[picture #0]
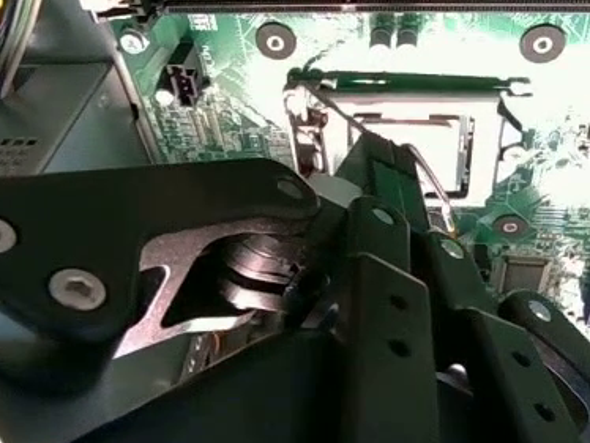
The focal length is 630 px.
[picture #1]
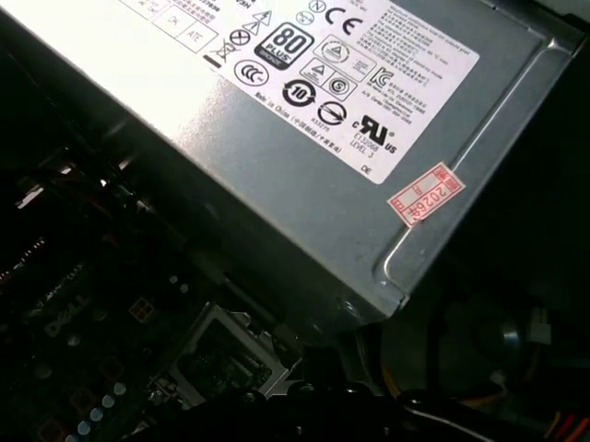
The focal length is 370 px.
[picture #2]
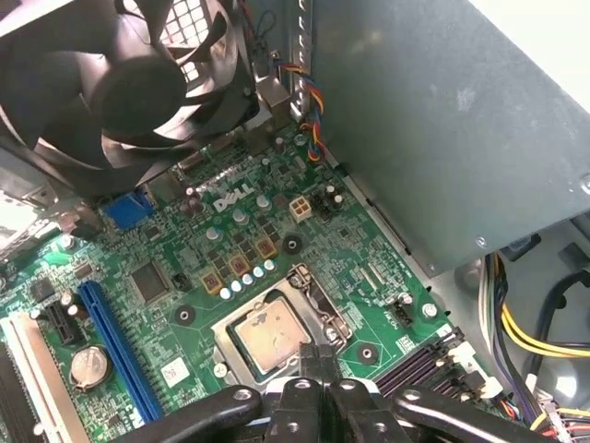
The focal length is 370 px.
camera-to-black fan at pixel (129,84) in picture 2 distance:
12.9 centimetres
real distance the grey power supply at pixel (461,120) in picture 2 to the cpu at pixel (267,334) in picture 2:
14.3 centimetres
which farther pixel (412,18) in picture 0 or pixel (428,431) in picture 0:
Pixel (412,18) in picture 0
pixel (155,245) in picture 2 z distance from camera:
22.4 centimetres
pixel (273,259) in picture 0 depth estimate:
11.6 centimetres
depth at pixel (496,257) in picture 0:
23.6 centimetres
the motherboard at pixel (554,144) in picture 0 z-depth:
19.0 centimetres
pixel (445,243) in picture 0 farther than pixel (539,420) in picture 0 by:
5.1 centimetres
